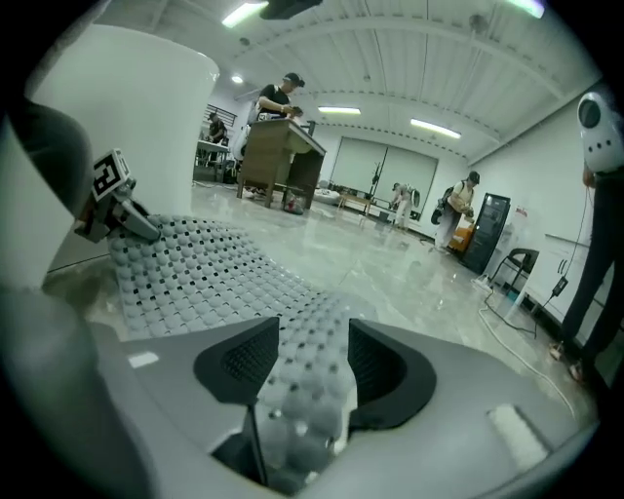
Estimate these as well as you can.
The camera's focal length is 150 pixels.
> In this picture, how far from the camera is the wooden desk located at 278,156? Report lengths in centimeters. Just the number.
99.0
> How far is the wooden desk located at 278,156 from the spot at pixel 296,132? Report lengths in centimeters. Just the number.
26.2
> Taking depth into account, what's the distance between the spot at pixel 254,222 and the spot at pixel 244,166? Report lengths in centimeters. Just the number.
79.5
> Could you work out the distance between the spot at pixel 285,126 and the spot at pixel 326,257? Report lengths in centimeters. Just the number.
104.4
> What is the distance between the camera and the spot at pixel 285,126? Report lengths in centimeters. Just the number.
90.6
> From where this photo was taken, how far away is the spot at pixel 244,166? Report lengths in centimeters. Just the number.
114.8
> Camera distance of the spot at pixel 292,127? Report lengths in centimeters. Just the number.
93.3
